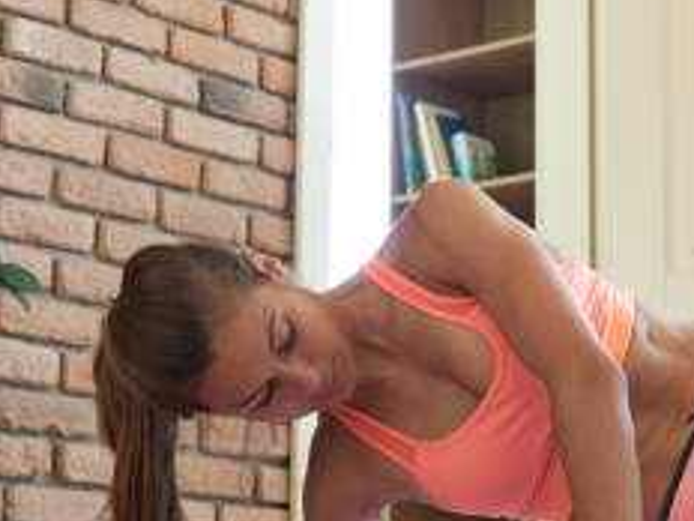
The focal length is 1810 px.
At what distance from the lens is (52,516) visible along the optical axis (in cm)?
293

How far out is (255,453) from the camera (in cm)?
326

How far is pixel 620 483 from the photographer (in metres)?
1.60

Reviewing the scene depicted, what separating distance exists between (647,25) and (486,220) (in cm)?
223

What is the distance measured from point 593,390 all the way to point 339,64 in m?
4.21

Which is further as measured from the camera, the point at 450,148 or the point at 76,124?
the point at 450,148

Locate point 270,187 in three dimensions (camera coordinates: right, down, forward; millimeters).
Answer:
(-138, -134, 3344)

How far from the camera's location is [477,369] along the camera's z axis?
1.82 m

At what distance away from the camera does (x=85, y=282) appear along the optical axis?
3023 millimetres

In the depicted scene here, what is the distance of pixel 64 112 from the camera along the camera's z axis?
10.0ft

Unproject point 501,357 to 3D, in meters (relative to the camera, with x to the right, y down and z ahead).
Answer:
(0.15, 0.10, 1.80)

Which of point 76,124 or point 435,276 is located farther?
point 76,124

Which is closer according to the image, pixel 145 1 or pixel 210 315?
pixel 210 315

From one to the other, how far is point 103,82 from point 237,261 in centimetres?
139

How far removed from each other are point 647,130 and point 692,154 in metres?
0.11

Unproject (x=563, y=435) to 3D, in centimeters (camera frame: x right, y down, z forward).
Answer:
(20, 16, 162)

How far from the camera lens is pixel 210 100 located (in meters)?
3.28

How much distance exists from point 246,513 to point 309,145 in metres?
0.70

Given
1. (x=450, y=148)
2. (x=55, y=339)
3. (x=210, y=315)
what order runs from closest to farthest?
(x=210, y=315)
(x=55, y=339)
(x=450, y=148)

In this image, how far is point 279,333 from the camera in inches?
68.5

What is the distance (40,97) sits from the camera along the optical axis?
9.92 ft

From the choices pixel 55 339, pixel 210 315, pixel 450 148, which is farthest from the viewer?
pixel 450 148

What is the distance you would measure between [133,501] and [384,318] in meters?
0.31
